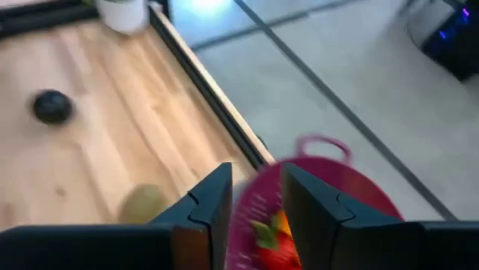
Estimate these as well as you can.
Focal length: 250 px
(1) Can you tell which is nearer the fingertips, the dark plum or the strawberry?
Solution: The strawberry
